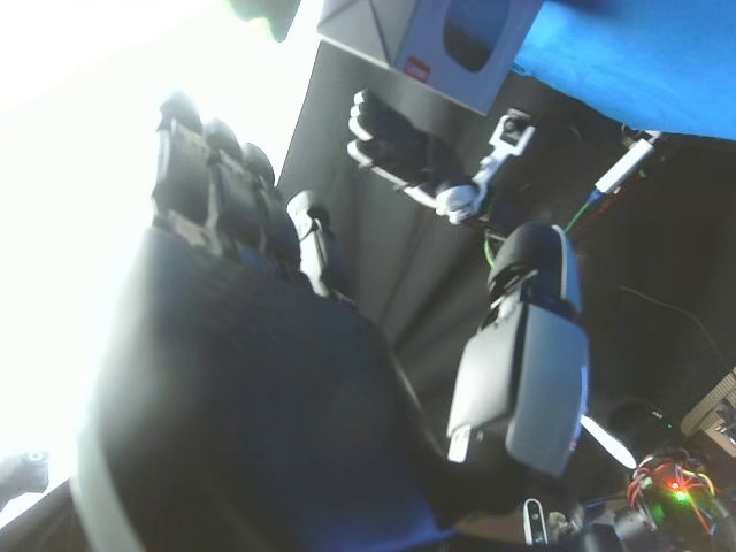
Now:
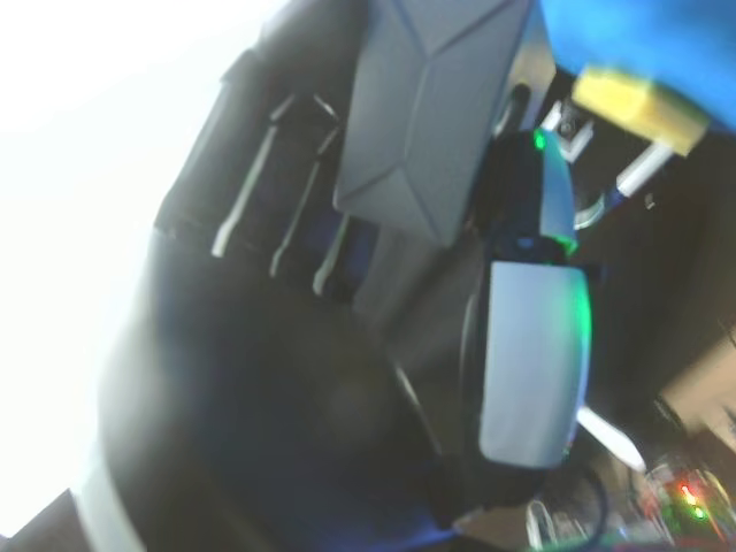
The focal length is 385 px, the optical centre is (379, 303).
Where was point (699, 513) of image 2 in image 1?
[680, 499]
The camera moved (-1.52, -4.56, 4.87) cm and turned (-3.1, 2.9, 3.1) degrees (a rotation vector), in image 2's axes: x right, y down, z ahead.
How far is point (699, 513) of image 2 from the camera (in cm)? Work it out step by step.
In image 1: (680, 499)
Lens distortion: too large to triangulate
Depth by eye: about 39.0 cm
